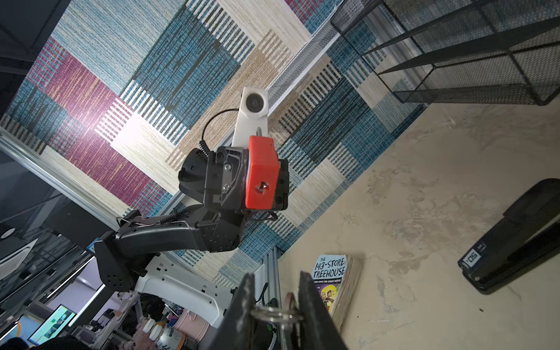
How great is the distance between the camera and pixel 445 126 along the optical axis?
53.3 centimetres

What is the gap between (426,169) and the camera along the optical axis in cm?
49.0

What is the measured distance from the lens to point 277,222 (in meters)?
0.80

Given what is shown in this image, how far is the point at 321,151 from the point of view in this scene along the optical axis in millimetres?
729

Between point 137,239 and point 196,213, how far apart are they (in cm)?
11.9

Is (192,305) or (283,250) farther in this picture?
(283,250)

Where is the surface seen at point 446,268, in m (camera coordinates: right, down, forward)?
(0.263, 0.137, 0.335)

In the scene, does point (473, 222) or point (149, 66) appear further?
point (149, 66)

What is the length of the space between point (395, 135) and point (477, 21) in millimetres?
350

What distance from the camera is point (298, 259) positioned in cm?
65.1

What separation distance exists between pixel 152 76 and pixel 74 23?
231 millimetres

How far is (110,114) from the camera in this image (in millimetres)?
639

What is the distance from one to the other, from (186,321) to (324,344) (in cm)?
90.2

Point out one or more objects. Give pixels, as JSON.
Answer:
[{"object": "silver key ring", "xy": [274, 316]}]

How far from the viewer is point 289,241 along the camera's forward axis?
820 mm

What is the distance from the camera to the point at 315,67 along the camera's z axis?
65.3 centimetres

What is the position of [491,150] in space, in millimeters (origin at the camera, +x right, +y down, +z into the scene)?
(401, -43, 397)

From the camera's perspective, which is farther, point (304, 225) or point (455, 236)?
point (304, 225)
